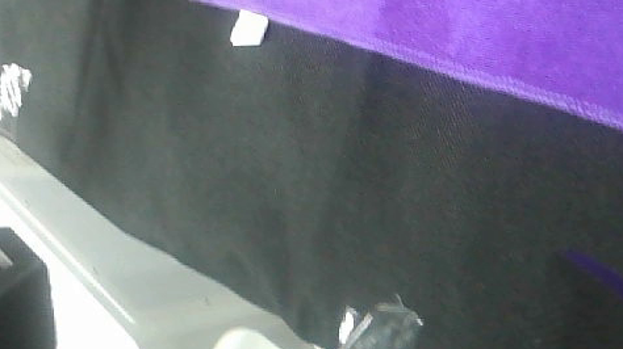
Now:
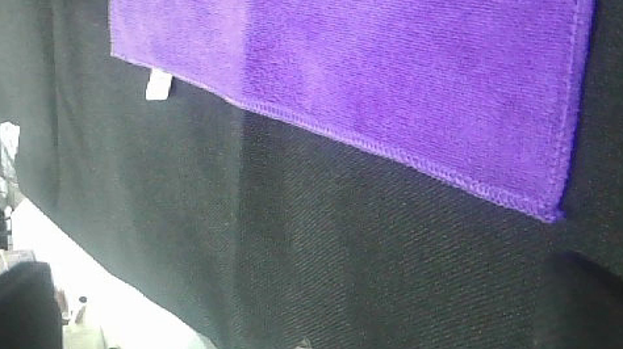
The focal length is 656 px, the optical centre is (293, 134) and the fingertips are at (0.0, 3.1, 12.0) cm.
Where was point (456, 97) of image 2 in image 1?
out of view
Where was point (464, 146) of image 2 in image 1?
out of view
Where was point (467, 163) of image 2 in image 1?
out of view
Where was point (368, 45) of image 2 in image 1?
out of view
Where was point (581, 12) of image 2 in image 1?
out of view
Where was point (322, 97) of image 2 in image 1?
[473, 43]
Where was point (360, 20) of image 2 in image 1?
out of view
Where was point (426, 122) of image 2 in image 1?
[606, 69]
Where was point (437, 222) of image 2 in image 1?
[595, 170]
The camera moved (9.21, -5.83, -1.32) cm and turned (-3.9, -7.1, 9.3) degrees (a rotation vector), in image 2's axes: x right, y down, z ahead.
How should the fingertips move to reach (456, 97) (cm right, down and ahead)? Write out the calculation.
Same point in image 1: out of view, so can't triangulate
Estimated depth ≈ 23.5 cm
Right of the camera = (x - centre x) * depth / focal length = (456 - 293) * 23.5 / 656 = 5.8 cm
Down from the camera = (y - centre y) * depth / focal length = (97 - 134) * 23.5 / 656 = -1.3 cm
From the fingertips = (right, down, depth) - fingertips = (5.8, -1.3, 23.5) - (0.0, 3.1, 12.0) = (5.8, -4.4, 11.5) cm
Between the fingers? no
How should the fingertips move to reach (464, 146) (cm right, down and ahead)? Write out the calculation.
Same point in image 1: out of view, so can't triangulate
Estimated depth ≈ 23.6 cm
Right of the camera = (x - centre x) * depth / focal length = (464 - 293) * 23.6 / 656 = 6.2 cm
Down from the camera = (y - centre y) * depth / focal length = (146 - 134) * 23.6 / 656 = 0.4 cm
From the fingertips = (right, down, depth) - fingertips = (6.2, 0.4, 23.6) - (0.0, 3.1, 12.0) = (6.2, -2.7, 11.6) cm
Between the fingers? no
